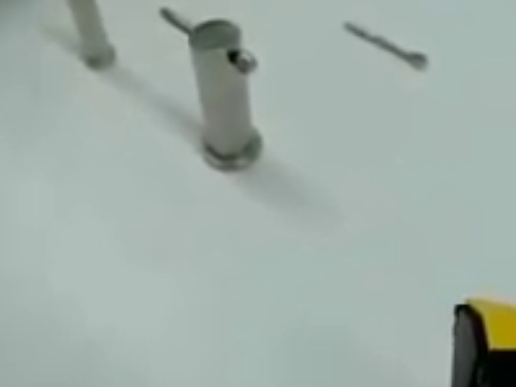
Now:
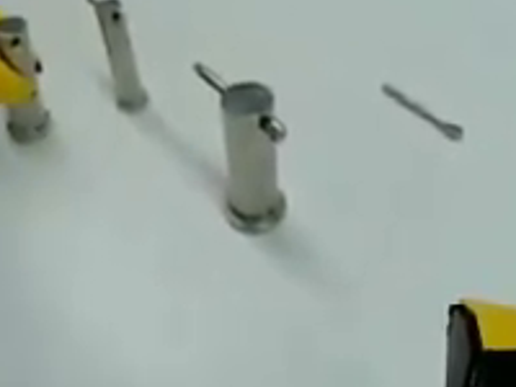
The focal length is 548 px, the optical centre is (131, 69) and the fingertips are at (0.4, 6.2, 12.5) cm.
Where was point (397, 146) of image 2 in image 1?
[362, 77]
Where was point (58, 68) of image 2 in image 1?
[24, 33]
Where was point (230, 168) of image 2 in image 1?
[204, 110]
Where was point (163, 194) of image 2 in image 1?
[135, 144]
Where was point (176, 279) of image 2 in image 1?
[160, 223]
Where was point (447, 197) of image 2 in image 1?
[415, 126]
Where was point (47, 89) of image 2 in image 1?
[15, 54]
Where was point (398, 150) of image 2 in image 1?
[364, 82]
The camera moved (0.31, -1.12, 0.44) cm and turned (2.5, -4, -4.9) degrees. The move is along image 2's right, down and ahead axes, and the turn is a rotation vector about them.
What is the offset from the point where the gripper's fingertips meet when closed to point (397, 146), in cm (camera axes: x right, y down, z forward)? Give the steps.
In image 1: (362, 77)
Lens distortion: too large to triangulate
Depth: about 23.6 cm
Right of the camera: about 12.5 cm
Down from the camera: about 3.7 cm
Offset = (right, down, depth) - fingertips = (12.5, 3.7, 23.6) - (0.4, 6.2, 12.5) = (12.1, -2.5, 11.1) cm
If I closed now, would that point be between the fingertips? no
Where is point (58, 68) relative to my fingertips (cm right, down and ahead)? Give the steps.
In image 1: (24, 33)
Lens distortion: small
Corrected for the turn = (24, 33) rotated by (-2.5, 4, 4.9) degrees = (66, 50)
Disparity in y = 50 - 68 = -18 px
Pixels from centre = 50 - 69 = -19 px
Depth = (focal length * move down - pixels from centre * move ahead) / disparity = (548 * (-1.12) - (-19) * 0.44) / (-18) = (-613.76 - (-8.36)) / (-18) = -605.4 / (-18) = 33.6 cm
Right of the camera = (x - centre x) * depth / focal length = (58 - 131) * 33.6 / 548 = -4.5 cm
Down from the camera = (y - centre y) * depth / focal length = (68 - 69) * 33.6 / 548 = -0.1 cm
Offset = (right, down, depth) - fingertips = (-4.5, -0.1, 33.6) - (0.4, 6.2, 12.5) = (-4.9, -6.3, 21.1) cm
If I closed now, would that point be between the fingertips? no
